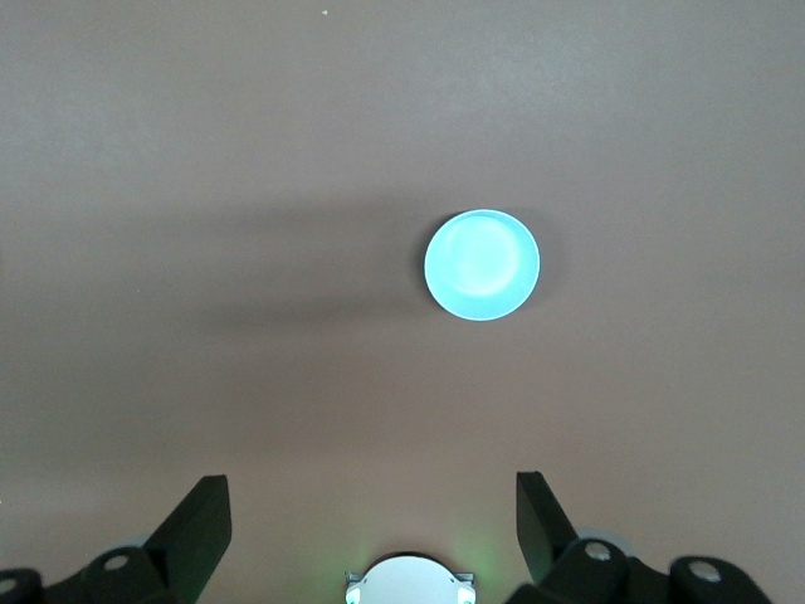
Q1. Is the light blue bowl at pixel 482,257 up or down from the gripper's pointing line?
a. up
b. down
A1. a.

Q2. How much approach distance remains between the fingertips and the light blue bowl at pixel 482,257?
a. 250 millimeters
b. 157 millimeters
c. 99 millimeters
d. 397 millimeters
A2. d.

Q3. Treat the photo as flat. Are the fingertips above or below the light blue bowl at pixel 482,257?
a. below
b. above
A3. a.

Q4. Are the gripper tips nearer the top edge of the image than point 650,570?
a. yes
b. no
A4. a.

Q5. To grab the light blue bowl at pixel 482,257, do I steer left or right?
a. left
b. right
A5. b.

